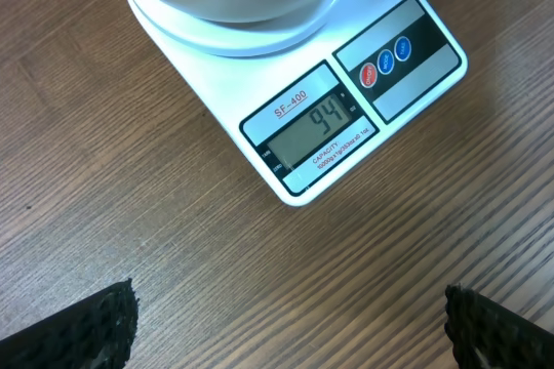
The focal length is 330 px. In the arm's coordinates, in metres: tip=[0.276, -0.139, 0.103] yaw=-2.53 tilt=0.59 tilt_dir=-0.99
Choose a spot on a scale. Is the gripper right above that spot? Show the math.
Scale: at (311, 80)
Spot straight below the gripper: (295, 262)
Offset right in the picture ~ 0.008 m
Offset up in the picture ~ 0.109 m
Picture right, in the arm's axes = (cos(yaw), sin(yaw)) = (cos(-2.53), sin(-2.53)) = (-0.819, -0.574)
Picture up, in the arm's axes = (-sin(yaw), cos(yaw)) = (0.574, -0.819)
Move = offset right * picture right + offset up * picture up = 0.008 * (-0.819, -0.574) + 0.109 * (0.574, -0.819) = (0.056, -0.094) m
Goal = tip + move = (0.276, -0.139) + (0.056, -0.094) = (0.332, -0.233) m
Distance to move = sqrt(0.056**2 + (-0.094)**2) = 0.109 m
Lined up (within 0.02 m)? 0.109 >= 0.02, so no
